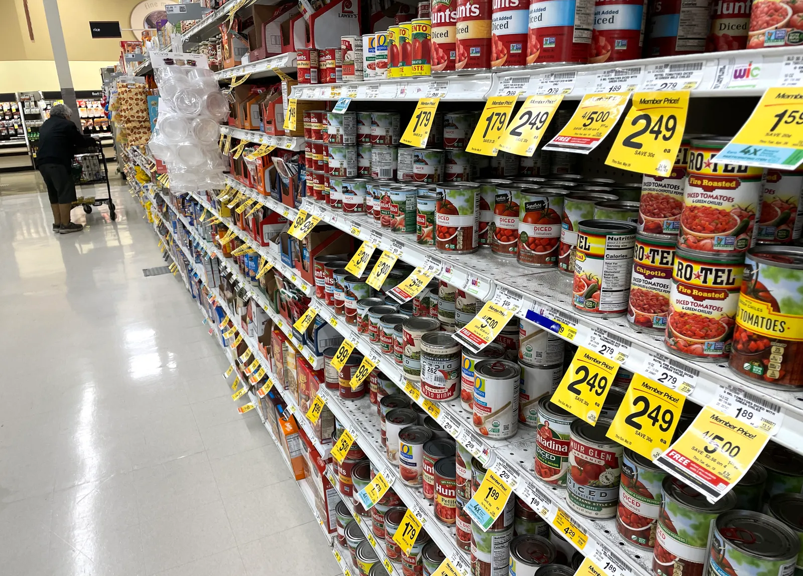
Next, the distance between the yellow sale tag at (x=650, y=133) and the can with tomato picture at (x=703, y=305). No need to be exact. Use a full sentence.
The estimated distance from the can with tomato picture at (x=703, y=305) to the yellow sale tag at (x=650, y=133) is 17 cm.
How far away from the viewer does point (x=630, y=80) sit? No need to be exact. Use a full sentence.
From the viewpoint of this photo, point (x=630, y=80) is 72 cm away.
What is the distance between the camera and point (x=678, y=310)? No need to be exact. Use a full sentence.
Seen from the camera, point (x=678, y=310) lies at a depth of 71 cm.
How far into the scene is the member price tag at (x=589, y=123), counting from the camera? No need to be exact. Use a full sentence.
Measured from the camera, the member price tag at (x=589, y=123) is 73 cm away.
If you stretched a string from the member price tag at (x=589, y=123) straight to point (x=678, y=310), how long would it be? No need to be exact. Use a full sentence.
The 3D distance between the member price tag at (x=589, y=123) and point (x=678, y=310) comes to 20 cm.
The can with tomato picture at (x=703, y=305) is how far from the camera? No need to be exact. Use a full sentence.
The can with tomato picture at (x=703, y=305) appears at a camera distance of 69 cm.
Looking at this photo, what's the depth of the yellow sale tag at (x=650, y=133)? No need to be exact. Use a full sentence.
The yellow sale tag at (x=650, y=133) is at a depth of 68 cm.
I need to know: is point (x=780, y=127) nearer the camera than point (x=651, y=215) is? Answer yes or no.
Yes
